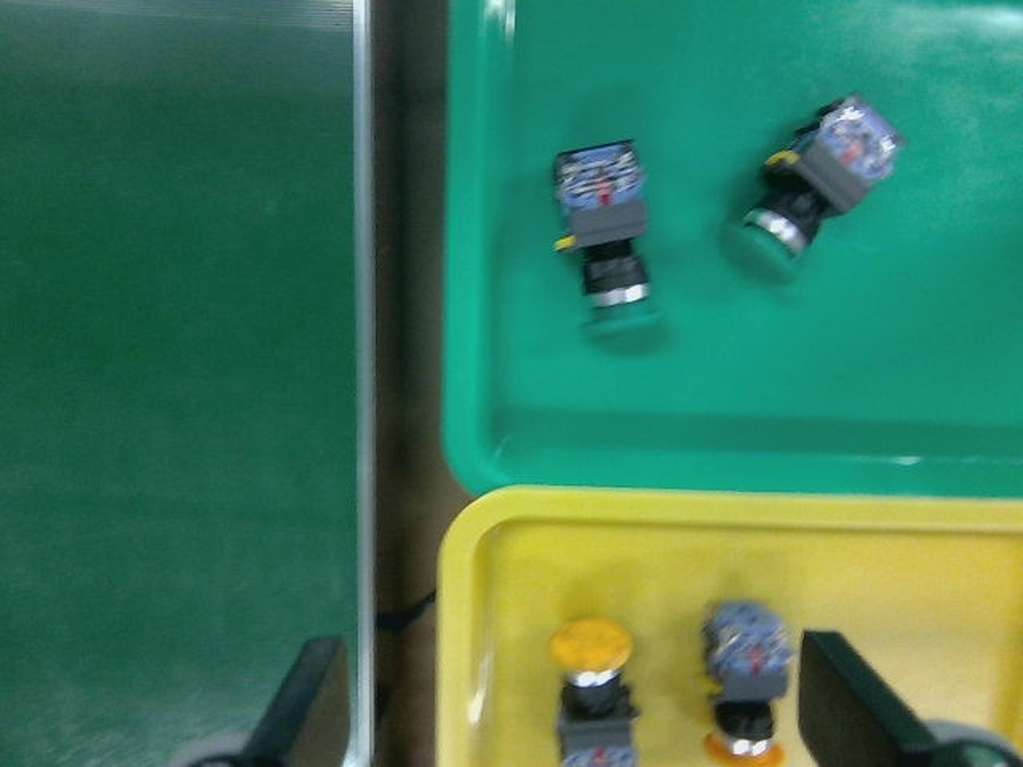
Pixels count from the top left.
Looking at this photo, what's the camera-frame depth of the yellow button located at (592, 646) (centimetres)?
Roughly 34.7 centimeters.

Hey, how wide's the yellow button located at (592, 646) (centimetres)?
Roughly 3.8 centimeters.

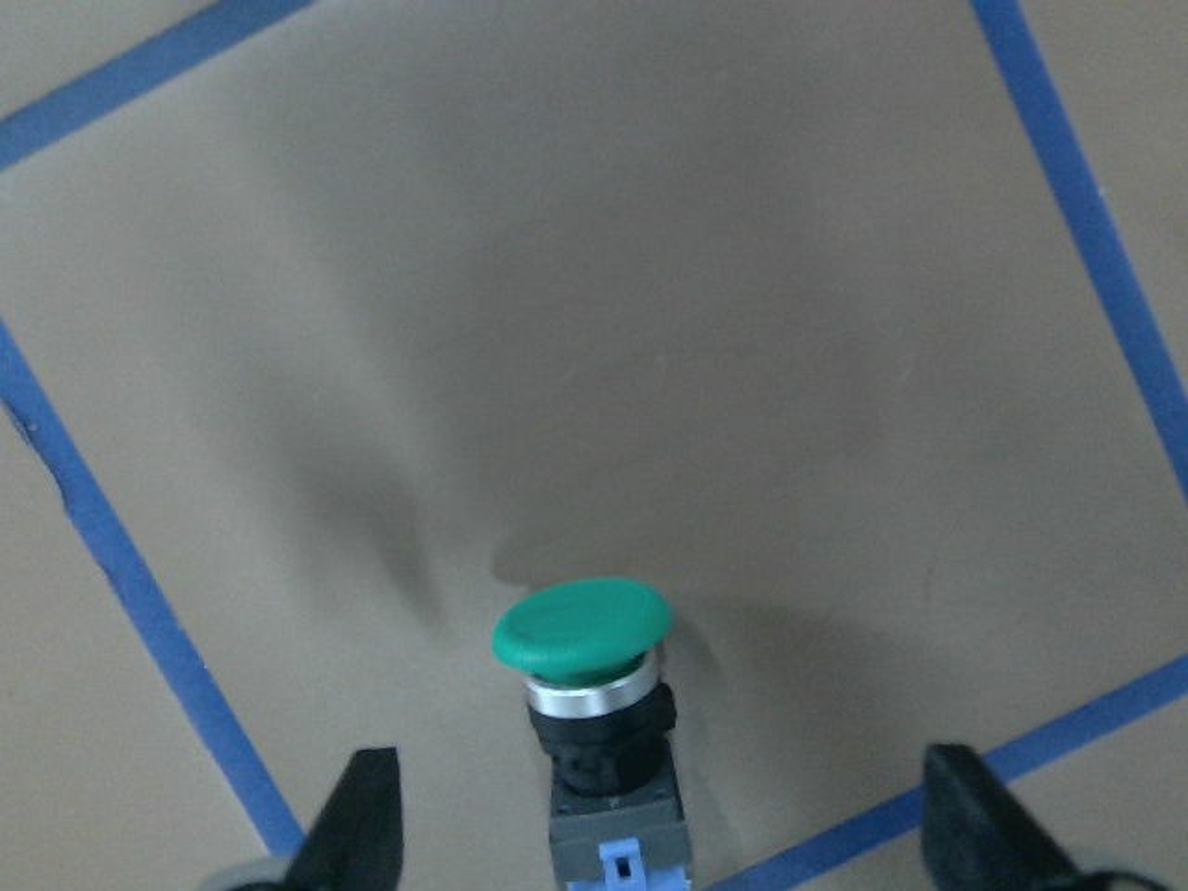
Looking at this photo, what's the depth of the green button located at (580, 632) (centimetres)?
Roughly 17.3 centimeters.

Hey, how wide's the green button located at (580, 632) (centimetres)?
Roughly 3.7 centimeters.

